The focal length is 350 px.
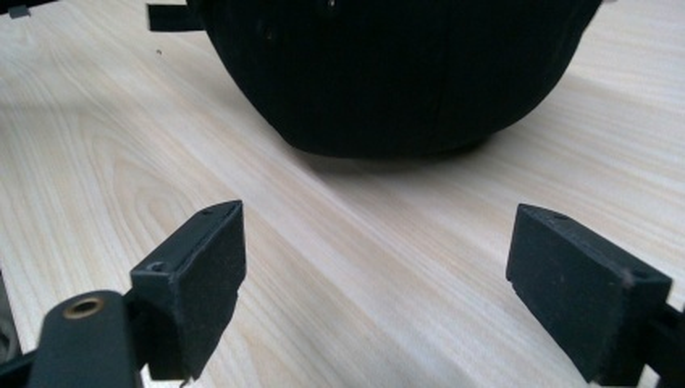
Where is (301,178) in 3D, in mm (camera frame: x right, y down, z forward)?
(-22, -9, 196)

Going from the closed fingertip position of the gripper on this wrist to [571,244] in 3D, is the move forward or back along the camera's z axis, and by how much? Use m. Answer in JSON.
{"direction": "back", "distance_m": 0.037}

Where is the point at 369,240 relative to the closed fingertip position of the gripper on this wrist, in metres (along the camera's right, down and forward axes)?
(0.004, 0.013, 0.051)

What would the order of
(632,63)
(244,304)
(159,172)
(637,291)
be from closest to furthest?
(637,291) → (244,304) → (159,172) → (632,63)

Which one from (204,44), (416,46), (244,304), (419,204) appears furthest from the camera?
(204,44)

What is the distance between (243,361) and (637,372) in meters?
0.116

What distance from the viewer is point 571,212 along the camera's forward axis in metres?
0.165

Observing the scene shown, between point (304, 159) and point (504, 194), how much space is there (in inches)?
4.34

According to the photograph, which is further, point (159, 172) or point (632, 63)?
point (632, 63)

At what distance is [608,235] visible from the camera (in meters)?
0.155

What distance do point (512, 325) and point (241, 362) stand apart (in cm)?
10.3

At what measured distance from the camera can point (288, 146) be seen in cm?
21.7

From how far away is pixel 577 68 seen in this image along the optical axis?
251 millimetres

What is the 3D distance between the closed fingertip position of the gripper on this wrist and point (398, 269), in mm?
48

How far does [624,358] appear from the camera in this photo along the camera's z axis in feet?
0.218

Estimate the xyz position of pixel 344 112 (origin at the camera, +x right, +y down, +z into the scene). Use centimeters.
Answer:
(0.2, -3.4, 14.6)

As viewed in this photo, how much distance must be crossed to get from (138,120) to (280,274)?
0.586ft

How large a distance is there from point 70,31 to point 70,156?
263 mm

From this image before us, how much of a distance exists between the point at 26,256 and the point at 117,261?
0.051 metres

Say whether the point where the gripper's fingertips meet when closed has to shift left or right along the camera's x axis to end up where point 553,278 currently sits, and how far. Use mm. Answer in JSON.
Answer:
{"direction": "right", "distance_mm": 41}

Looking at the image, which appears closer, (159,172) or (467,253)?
(467,253)

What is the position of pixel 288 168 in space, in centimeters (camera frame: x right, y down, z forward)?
(-3.0, -1.5, 20.2)

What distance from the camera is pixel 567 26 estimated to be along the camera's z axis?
5.21 inches

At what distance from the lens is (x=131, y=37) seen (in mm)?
367

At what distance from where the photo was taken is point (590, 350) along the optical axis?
71mm

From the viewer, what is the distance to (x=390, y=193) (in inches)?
7.17
